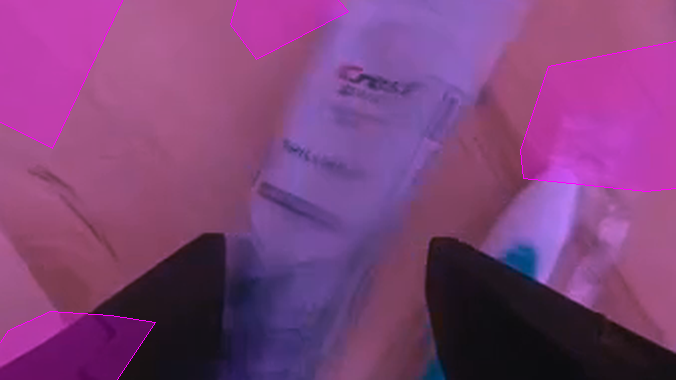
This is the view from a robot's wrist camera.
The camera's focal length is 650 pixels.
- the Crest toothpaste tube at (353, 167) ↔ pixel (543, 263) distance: 40mm
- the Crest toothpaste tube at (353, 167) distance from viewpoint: 112mm
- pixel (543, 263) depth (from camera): 122mm
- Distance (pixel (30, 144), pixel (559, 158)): 101mm
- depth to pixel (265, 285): 112mm
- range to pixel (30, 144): 117mm
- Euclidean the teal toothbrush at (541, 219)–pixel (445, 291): 34mm
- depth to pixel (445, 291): 98mm
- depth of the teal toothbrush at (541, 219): 122mm
